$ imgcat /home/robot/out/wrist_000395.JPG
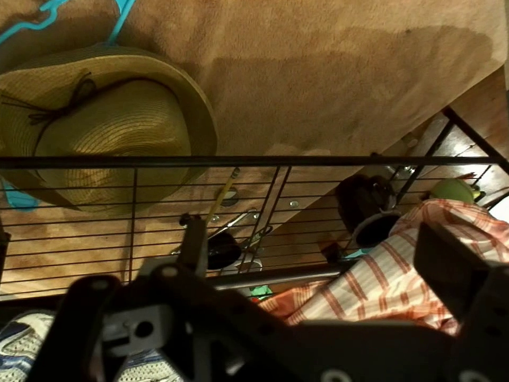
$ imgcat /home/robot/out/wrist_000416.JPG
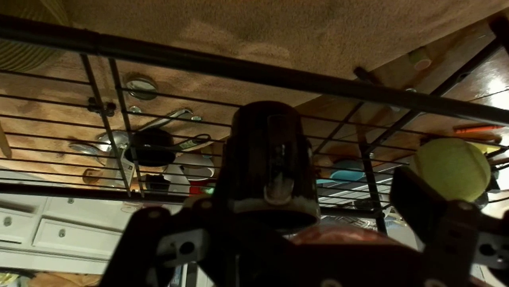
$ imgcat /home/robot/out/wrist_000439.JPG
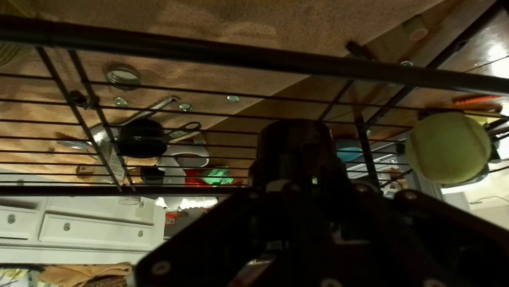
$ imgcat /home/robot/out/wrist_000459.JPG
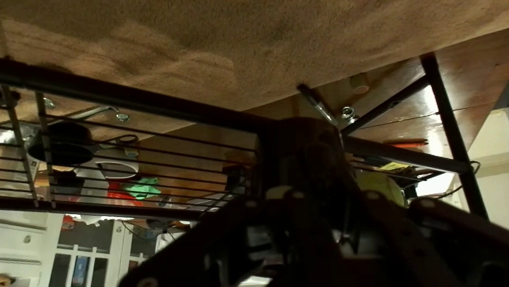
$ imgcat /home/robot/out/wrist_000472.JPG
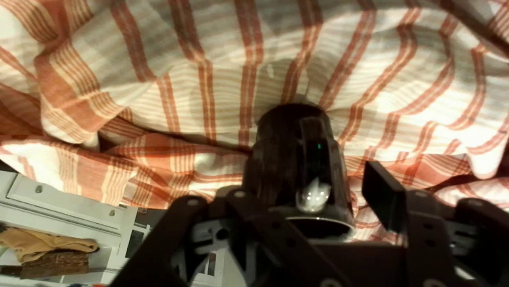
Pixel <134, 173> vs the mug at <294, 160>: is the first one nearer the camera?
No.
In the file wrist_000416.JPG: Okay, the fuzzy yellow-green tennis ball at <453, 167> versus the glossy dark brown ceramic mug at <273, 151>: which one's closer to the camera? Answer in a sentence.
Of the fuzzy yellow-green tennis ball at <453, 167> and the glossy dark brown ceramic mug at <273, 151>, the shallower in depth is the glossy dark brown ceramic mug.
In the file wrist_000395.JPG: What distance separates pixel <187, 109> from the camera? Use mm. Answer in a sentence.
From the lens, pixel <187, 109> is about 527 mm away.
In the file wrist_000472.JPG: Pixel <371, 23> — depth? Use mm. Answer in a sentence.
Pixel <371, 23> is at a depth of 140 mm.
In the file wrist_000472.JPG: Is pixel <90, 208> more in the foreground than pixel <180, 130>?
No.
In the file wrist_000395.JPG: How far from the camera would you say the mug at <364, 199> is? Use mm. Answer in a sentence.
The camera depth at the mug at <364, 199> is 551 mm.
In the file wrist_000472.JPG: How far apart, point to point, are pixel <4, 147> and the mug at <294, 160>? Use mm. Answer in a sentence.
The direct distance between pixel <4, 147> and the mug at <294, 160> works out to 192 mm.
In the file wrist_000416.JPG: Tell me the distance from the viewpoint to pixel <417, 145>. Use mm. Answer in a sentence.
From the look of it, pixel <417, 145> is 578 mm from the camera.
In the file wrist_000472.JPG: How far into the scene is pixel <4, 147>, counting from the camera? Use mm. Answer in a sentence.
Pixel <4, 147> appears at a camera distance of 195 mm.
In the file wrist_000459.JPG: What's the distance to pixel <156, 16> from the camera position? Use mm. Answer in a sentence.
The z-distance from the camera to pixel <156, 16> is 321 mm.
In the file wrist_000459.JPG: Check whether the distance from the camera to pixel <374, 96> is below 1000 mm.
Yes.
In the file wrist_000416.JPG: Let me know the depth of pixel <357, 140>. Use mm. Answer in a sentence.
Pixel <357, 140> appears at a camera distance of 557 mm.
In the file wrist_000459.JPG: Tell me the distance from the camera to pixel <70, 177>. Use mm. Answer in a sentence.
The distance between the lens and pixel <70, 177> is 615 mm.
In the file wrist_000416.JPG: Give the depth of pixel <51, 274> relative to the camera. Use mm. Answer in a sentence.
The distance between the lens and pixel <51, 274> is 1550 mm.
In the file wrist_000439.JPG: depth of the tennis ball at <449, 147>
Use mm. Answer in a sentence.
The tennis ball at <449, 147> is at a depth of 244 mm.
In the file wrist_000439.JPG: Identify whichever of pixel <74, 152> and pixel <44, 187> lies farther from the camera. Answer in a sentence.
Between pixel <74, 152> and pixel <44, 187>, the greater distance from the camera belongs to pixel <74, 152>.
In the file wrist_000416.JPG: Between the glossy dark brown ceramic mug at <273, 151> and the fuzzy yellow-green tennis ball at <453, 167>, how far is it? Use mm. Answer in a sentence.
The distance from the fuzzy yellow-green tennis ball at <453, 167> to the glossy dark brown ceramic mug at <273, 151> is 178 mm.
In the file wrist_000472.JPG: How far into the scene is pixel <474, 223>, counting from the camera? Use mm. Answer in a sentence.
From the look of it, pixel <474, 223> is 109 mm from the camera.
